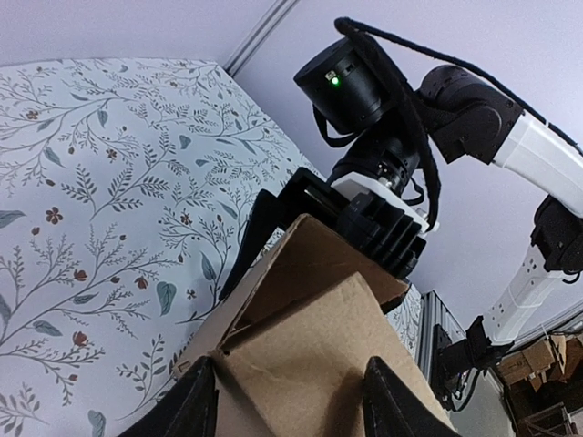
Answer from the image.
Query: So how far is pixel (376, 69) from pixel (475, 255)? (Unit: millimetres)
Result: Around 600 mm.
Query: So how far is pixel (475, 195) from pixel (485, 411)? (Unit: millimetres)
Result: Around 529 mm.
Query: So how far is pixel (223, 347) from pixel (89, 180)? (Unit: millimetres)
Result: Around 263 mm.
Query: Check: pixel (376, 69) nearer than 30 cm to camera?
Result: yes
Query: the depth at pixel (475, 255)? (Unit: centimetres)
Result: 62.9 cm or so.
